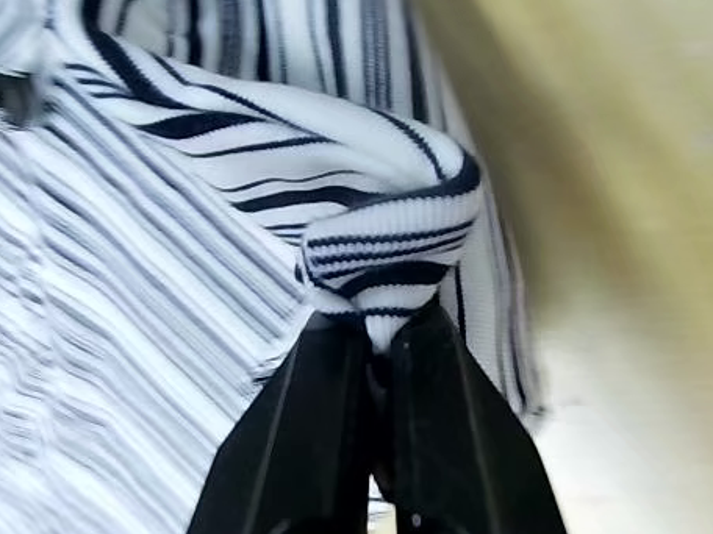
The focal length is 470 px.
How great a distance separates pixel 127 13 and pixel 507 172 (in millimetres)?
114

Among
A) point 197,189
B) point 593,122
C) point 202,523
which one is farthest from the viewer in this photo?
point 197,189

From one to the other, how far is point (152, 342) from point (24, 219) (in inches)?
2.71

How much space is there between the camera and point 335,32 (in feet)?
0.40

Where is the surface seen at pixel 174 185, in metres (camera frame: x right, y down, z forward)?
(-0.058, -0.026, 0.159)

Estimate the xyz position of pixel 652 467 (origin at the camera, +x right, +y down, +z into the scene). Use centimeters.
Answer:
(8.3, 5.6, 12.4)

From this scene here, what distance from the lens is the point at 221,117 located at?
128mm

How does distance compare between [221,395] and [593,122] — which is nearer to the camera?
[593,122]

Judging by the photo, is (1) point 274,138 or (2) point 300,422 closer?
(2) point 300,422

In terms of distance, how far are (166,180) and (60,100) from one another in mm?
49

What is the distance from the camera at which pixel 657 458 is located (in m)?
0.12

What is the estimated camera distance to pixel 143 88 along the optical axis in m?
0.14

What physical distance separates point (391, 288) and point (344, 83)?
0.07 metres

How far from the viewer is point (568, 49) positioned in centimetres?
11.7

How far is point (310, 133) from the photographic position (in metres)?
0.11

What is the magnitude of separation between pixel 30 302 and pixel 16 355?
0.03 meters

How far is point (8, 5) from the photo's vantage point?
0.17m

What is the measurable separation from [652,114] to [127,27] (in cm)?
14.1

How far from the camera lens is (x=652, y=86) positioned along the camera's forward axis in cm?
11.1

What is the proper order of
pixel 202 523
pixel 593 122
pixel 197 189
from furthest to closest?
pixel 197 189 → pixel 593 122 → pixel 202 523

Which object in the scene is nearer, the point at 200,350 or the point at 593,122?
the point at 593,122

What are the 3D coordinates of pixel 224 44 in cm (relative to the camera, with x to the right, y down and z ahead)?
(-3.6, -6.1, 13.6)

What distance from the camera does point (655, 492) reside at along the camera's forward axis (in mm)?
125
